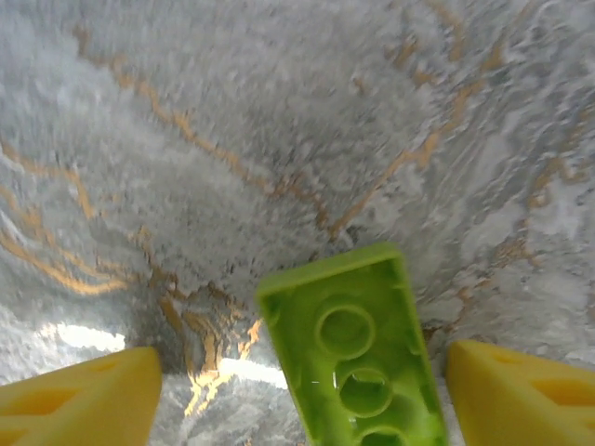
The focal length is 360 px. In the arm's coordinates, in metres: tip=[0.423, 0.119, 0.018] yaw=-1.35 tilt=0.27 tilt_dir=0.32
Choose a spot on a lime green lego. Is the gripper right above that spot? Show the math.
Lime green lego: at (339, 315)
Going straight down, the gripper lands at: (302, 360)
Gap right in the picture: about 0.009 m
Gap up in the picture: about 0.015 m
Picture right, in the arm's axes = (cos(yaw), sin(yaw)) = (cos(-1.35), sin(-1.35)) = (0.219, -0.976)
Picture up, in the arm's axes = (-sin(yaw), cos(yaw)) = (0.976, 0.219)
Move = gap right * picture right + gap up * picture up = 0.009 * (0.219, -0.976) + 0.015 * (0.976, 0.219) = (0.017, -0.005) m
New position = tip + move = (0.423, 0.119) + (0.017, -0.005) = (0.440, 0.114) m
Length of the move = sqrt(0.017^2 + (-0.005)^2) = 0.018 m
Lined up (within 0.02 m)? 0.018 < 0.02, so yes
